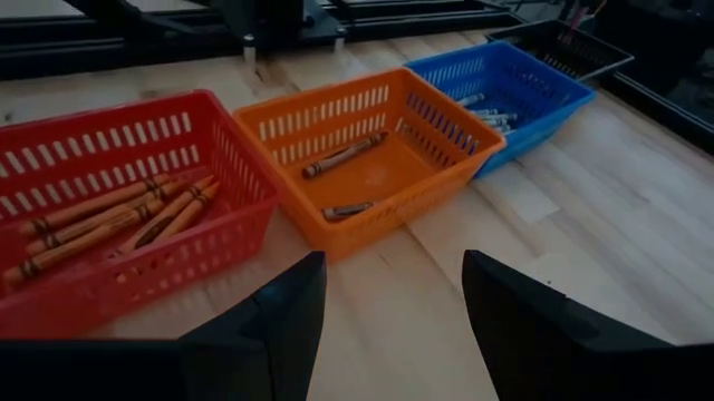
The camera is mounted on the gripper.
Query: Would someone who claims the crayon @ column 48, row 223 lies right of the image centre be mistaken?
Result: yes
Query: To keep clear of the crayon, should the operator jog the gripper to the right or left, as seen in the camera image?
Result: right
